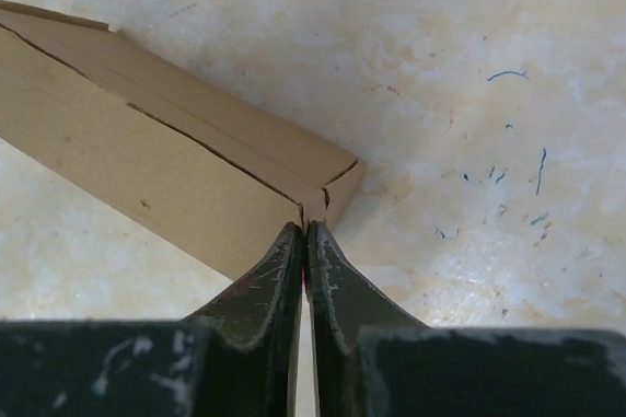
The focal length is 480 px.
Prompt: Lateral offset direction of the box seen at x=204, y=168 relative to the TCP: left or right?
Response: Left.

Prompt: Given the gripper's current pointing direction, how far ahead of the fingertips is the box seen at x=204, y=168?
Response: About 0.037 metres.

